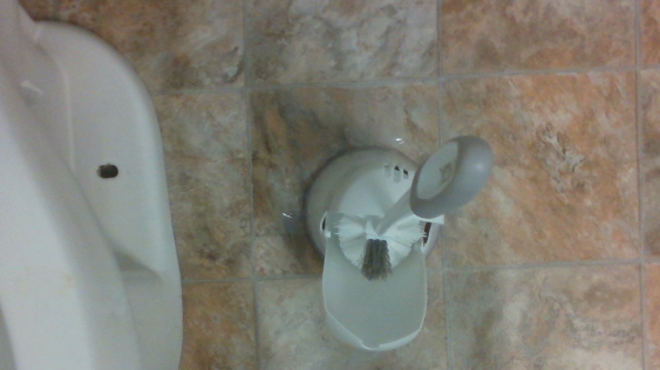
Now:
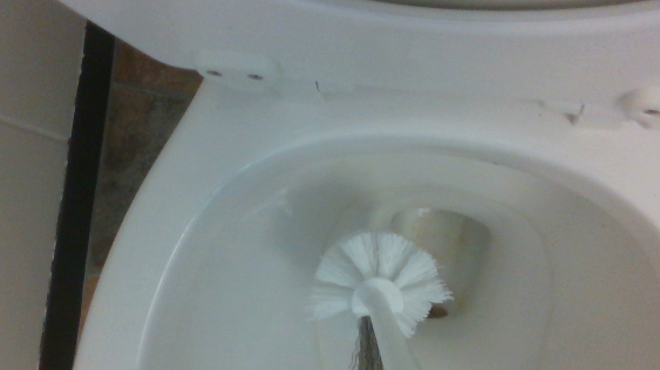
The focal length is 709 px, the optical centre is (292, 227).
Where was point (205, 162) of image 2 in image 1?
out of view
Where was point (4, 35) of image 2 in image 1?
out of view
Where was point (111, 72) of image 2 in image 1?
out of view
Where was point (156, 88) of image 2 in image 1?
out of view
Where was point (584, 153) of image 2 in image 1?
out of view
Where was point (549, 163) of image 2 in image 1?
out of view
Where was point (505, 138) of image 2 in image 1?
out of view
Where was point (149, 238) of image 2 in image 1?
out of view
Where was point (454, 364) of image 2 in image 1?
out of view
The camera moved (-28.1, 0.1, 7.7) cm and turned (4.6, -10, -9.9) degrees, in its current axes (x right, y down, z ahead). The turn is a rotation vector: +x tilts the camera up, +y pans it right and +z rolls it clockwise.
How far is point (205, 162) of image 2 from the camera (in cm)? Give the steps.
Same point in image 1: out of view, so can't triangulate
Depth by eye ≈ 33.8 cm
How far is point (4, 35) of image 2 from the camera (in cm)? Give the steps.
Same point in image 1: out of view, so can't triangulate
Depth by eye ≈ 57.2 cm
